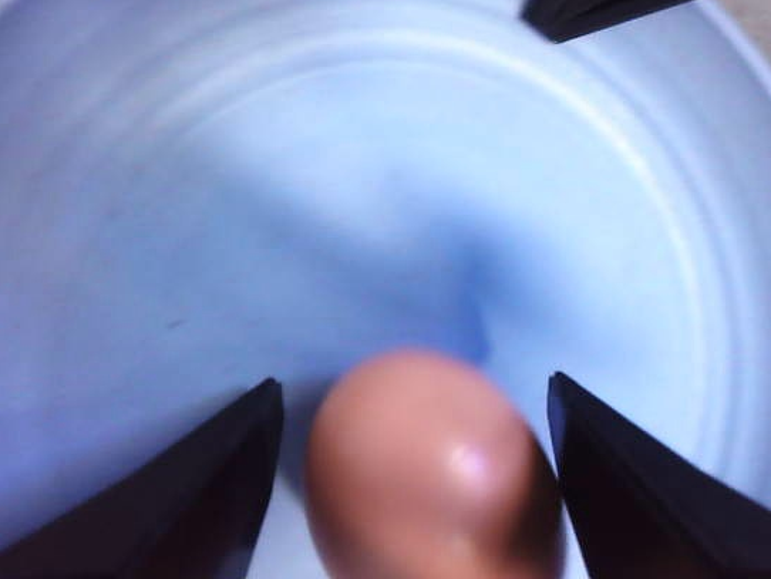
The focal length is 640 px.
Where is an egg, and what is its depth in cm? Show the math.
Position in the image: (421, 480)
Endpoints: (306, 464), (546, 464)
Size in pixels = 546 - 306 = 240 px
Real size ~ 4.0 cm
Distance = focal length * real size / size in pixels = 640 * 4.0 / 240 = 10.7 cm
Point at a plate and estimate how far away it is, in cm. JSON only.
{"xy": [377, 108], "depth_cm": 15.7}
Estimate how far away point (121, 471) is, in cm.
12.7
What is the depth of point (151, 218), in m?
0.14
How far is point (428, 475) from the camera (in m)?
0.10
